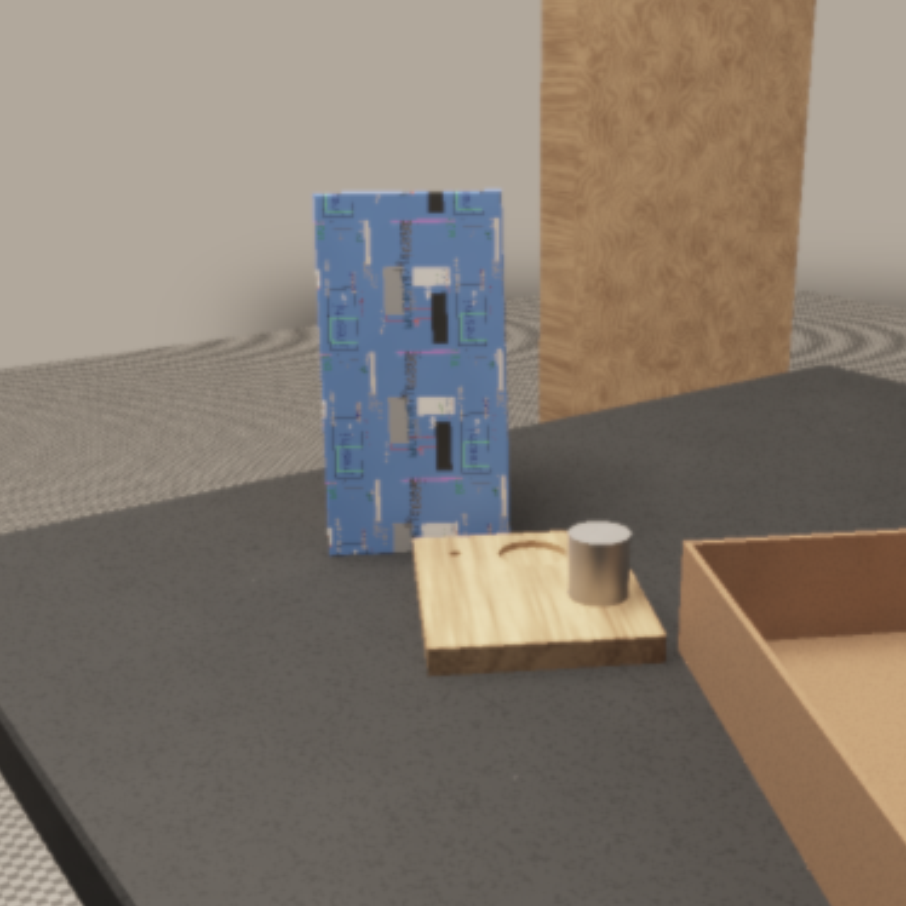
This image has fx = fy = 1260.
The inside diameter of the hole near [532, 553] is 2.7 cm.
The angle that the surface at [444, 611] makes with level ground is 0°.
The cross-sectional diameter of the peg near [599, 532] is 2.3 cm.
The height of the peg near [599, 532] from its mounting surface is 2.4 cm.
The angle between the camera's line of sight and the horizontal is 17°.
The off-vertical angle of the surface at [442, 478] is 12°.
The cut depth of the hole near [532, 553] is 0.3 cm.
